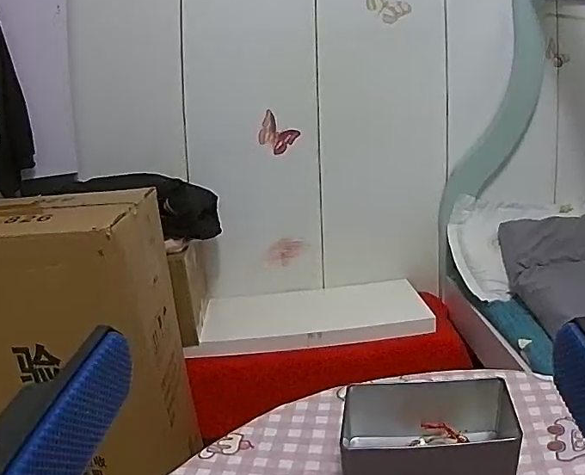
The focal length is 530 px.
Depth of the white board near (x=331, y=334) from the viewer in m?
1.37

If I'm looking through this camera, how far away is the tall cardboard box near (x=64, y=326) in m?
0.90

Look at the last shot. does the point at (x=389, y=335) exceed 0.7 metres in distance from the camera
yep

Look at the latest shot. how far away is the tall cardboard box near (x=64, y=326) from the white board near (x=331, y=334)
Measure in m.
0.70

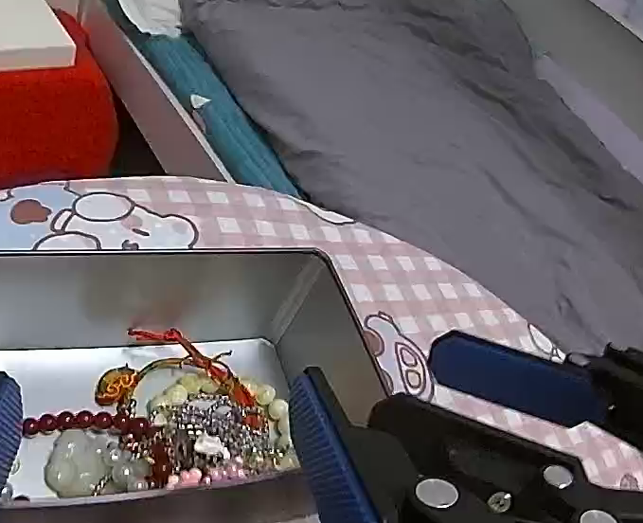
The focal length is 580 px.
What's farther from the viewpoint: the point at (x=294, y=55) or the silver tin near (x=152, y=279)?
point at (x=294, y=55)

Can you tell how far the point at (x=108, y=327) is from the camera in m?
0.23

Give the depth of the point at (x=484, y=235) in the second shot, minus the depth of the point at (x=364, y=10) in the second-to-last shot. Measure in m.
-0.57

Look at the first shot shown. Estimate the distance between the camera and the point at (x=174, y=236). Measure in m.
1.31

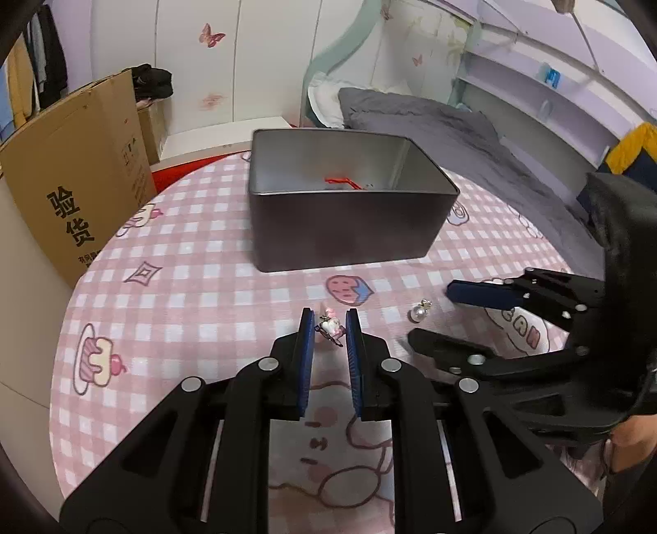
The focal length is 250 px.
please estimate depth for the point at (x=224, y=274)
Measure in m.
0.17

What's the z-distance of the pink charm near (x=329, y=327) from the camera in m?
0.12

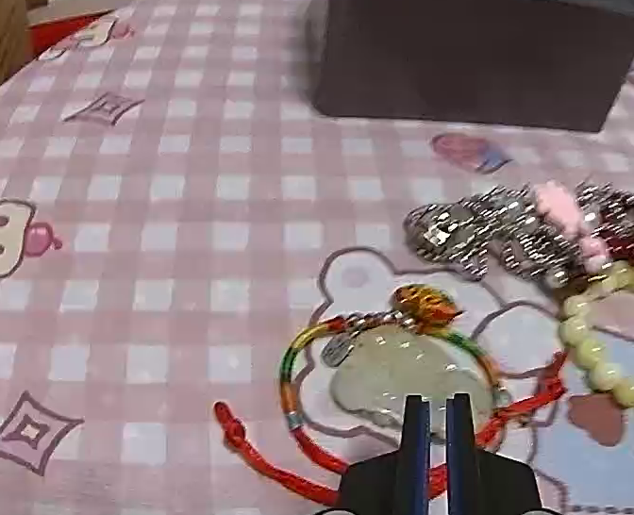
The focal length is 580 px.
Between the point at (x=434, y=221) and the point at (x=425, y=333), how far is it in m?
0.05

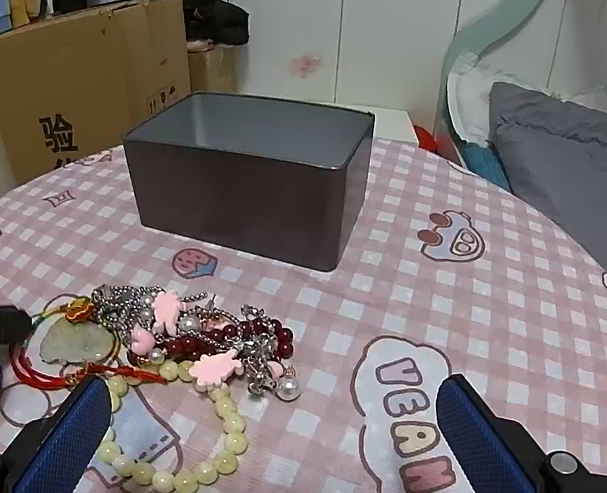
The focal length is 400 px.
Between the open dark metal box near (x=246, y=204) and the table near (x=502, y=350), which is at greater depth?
open dark metal box

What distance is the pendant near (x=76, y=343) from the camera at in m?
0.18

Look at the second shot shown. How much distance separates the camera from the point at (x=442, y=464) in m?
0.13

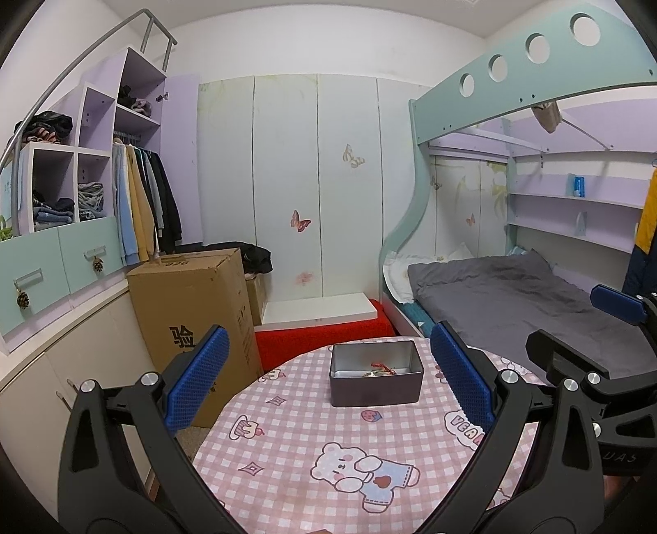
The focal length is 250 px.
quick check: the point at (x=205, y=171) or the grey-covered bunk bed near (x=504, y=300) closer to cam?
grey-covered bunk bed near (x=504, y=300)

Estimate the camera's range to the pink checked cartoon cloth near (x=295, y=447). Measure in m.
0.27

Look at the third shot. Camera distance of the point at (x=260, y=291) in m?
0.16

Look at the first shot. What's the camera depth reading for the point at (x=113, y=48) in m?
1.42

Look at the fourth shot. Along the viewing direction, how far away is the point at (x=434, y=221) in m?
0.20

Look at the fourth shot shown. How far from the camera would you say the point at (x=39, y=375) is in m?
0.15

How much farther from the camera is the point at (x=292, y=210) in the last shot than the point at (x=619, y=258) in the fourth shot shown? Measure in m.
1.29

